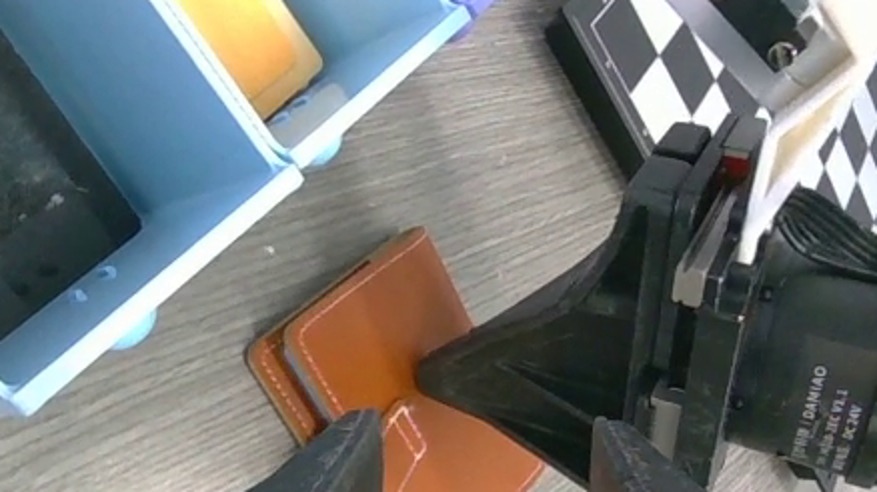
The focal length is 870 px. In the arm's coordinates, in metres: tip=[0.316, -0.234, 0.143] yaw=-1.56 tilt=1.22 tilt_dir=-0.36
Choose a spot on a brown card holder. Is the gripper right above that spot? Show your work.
Brown card holder: pixel (337, 361)
Where the gripper would land: (155, 452)
Gap right in the picture ≈ 0.049 m
Gap up in the picture ≈ 0.029 m
Picture right, in the arm's axes = (cos(yaw), sin(yaw)) = (cos(-1.56), sin(-1.56)) = (0.011, -1.000)
Picture up, in the arm's axes = (-sin(yaw), cos(yaw)) = (1.000, 0.011)
Move = gap right * picture right + gap up * picture up = 0.049 * (0.011, -1.000) + 0.029 * (1.000, 0.011) = (0.030, -0.049) m
New position = tip + move = (0.316, -0.234) + (0.030, -0.049) = (0.346, -0.283) m
Length of the move = sqrt(0.030^2 + (-0.049)^2) = 0.057 m
Lined up (within 0.02 m)? 0.057 >= 0.02, so no
